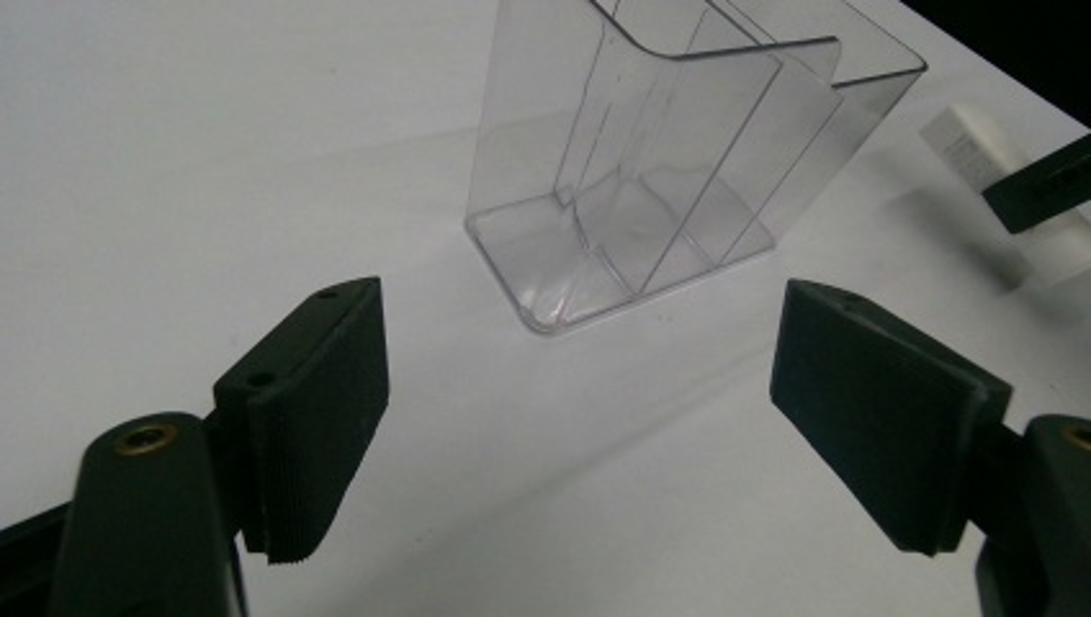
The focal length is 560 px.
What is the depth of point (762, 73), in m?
0.127
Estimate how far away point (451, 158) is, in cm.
23.0
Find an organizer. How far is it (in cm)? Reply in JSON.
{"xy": [680, 111], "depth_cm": 12.3}
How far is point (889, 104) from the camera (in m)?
0.179
